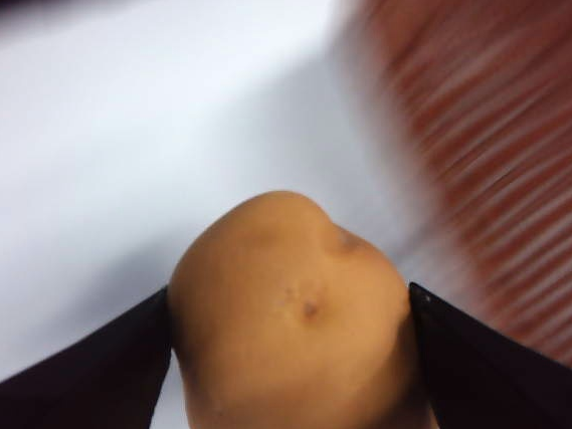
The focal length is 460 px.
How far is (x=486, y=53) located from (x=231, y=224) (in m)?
0.170

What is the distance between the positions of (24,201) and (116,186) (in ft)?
0.199

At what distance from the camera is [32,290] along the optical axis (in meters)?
0.301

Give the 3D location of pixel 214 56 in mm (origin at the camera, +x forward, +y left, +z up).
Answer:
(397, 62, 138)

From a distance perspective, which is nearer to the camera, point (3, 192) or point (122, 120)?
point (3, 192)

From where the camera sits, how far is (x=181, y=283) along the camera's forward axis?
127mm

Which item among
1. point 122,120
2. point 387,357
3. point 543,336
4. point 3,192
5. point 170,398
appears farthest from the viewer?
point 122,120

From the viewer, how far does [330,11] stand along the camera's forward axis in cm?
44.0

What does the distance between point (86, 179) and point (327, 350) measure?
0.284 metres

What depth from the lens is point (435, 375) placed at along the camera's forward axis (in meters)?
0.120

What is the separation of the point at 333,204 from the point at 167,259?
0.427 ft

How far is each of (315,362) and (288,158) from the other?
0.273m

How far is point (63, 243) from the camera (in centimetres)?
31.6

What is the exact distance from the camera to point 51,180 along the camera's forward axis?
33.3cm

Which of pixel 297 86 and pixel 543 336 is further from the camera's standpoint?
pixel 297 86

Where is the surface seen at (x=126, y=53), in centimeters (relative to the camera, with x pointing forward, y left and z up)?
(38.2, 13.3, 13.4)

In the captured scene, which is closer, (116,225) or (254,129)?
(116,225)

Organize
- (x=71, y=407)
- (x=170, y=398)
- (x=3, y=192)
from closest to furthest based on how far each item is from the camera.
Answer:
(x=71, y=407)
(x=170, y=398)
(x=3, y=192)

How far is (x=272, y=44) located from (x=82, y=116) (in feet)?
0.573

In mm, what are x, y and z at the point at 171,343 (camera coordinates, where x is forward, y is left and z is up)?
(130, 32, -36)

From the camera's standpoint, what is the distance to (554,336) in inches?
9.74

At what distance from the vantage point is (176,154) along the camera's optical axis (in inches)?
14.08

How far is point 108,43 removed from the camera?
0.382m
